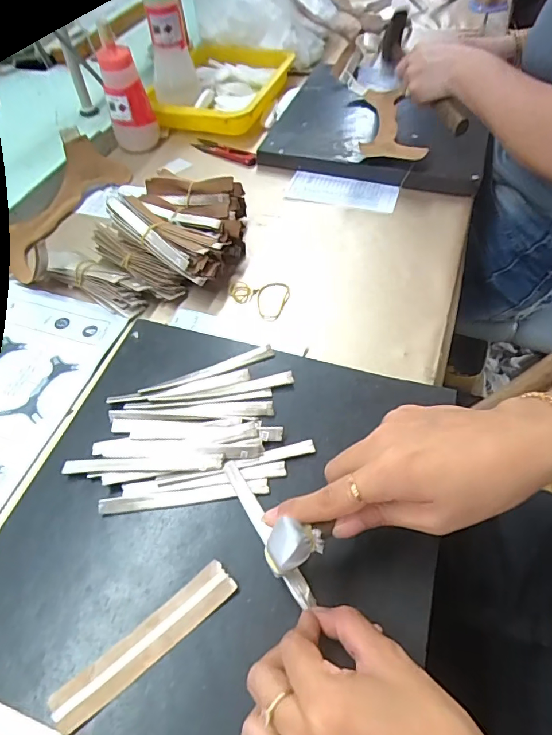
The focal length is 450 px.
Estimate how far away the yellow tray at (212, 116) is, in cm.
75.8
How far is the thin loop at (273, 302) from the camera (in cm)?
48.2
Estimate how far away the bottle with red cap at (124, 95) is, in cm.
64.1
